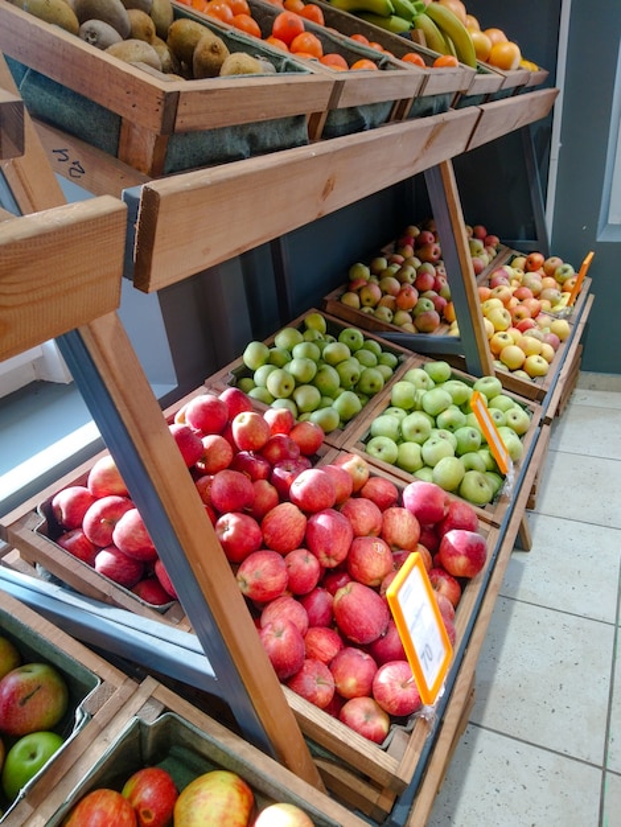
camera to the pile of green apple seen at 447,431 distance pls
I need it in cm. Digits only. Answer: 160.0
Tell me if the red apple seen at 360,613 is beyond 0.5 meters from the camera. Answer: Yes.
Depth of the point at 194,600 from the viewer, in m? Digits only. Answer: 0.824
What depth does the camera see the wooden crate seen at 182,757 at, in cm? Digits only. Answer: 92.5
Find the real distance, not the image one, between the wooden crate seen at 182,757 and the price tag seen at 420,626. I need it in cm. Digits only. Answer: 31.9
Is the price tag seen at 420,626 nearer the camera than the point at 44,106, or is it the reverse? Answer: point at 44,106
